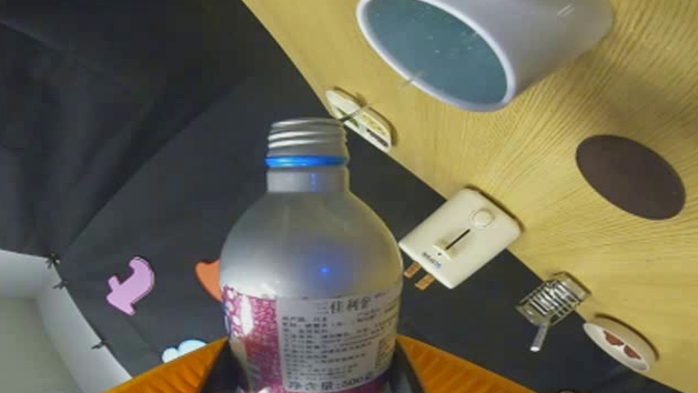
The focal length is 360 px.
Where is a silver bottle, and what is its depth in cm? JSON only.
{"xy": [313, 280], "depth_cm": 9.8}
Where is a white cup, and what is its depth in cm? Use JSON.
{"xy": [495, 13], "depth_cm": 6.3}
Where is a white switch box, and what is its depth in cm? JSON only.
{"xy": [471, 230], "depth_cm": 42.6}
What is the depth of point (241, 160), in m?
0.989
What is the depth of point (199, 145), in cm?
104.1
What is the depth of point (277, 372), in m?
0.106
